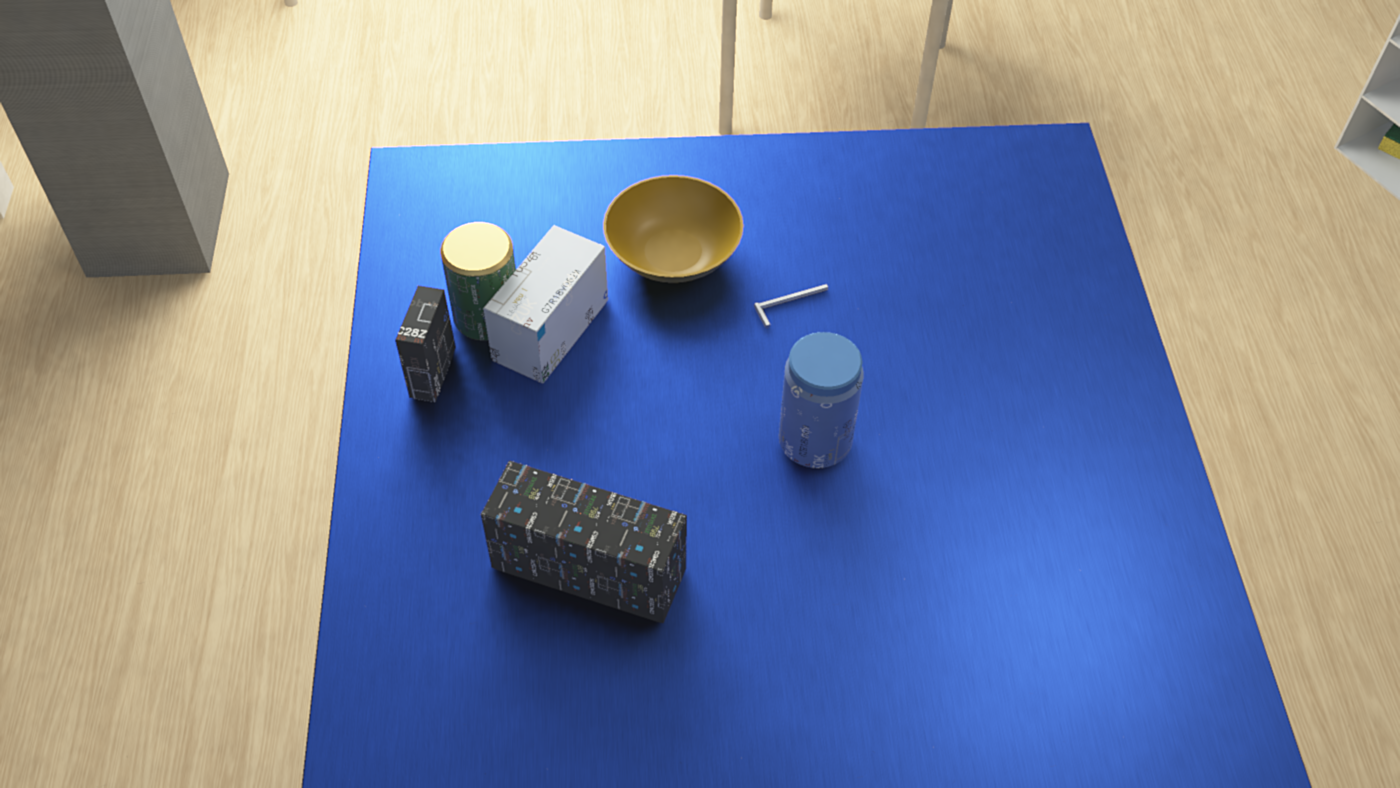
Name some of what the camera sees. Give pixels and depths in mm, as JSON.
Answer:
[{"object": "box", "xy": [547, 303], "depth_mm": 1442}]

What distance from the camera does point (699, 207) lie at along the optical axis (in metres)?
1.62

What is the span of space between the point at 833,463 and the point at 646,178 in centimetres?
45.1

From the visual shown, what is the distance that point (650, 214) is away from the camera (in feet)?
5.30

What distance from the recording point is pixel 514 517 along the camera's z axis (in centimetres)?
127.5

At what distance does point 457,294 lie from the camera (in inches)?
57.75

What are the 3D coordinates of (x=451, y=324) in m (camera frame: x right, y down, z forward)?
(-0.257, -0.072, 1.484)

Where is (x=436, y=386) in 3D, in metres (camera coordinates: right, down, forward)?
(-0.269, -0.008, 1.465)

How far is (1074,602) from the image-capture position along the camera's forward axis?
1.34 meters

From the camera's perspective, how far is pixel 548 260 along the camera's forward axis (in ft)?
4.84

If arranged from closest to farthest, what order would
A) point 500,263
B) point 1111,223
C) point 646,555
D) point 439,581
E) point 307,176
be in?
point 646,555, point 439,581, point 500,263, point 1111,223, point 307,176

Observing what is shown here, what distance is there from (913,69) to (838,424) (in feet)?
6.01

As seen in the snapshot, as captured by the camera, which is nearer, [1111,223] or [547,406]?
[547,406]

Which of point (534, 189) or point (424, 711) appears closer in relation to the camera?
point (424, 711)

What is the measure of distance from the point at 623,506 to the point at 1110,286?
63.7 centimetres

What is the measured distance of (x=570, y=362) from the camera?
150.4 cm

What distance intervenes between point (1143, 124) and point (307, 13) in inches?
70.43

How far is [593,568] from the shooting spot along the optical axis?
50.52 inches
